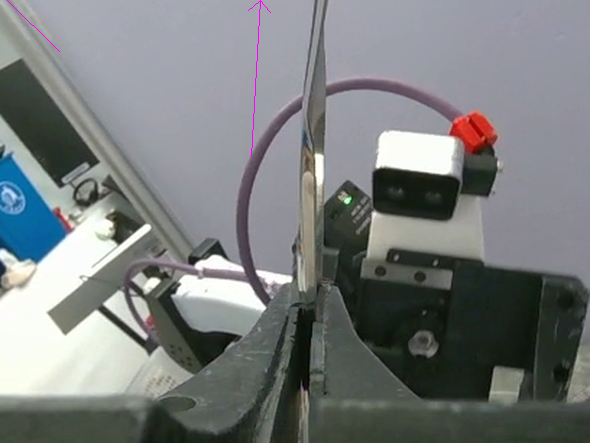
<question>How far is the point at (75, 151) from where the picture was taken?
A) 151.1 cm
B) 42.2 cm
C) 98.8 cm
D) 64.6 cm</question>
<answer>C) 98.8 cm</answer>
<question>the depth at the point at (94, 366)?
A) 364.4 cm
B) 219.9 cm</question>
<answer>B) 219.9 cm</answer>
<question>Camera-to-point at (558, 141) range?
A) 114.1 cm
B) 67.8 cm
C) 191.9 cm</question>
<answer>B) 67.8 cm</answer>
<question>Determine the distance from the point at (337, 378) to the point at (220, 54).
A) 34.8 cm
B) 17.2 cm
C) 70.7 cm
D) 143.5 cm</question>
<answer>C) 70.7 cm</answer>
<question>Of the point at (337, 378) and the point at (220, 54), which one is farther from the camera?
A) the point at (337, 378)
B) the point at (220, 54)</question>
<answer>B) the point at (220, 54)</answer>
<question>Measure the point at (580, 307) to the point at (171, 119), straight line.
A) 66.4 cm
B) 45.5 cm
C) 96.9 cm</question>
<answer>A) 66.4 cm</answer>
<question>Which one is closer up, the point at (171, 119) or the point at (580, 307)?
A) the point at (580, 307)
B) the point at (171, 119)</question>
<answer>A) the point at (580, 307)</answer>
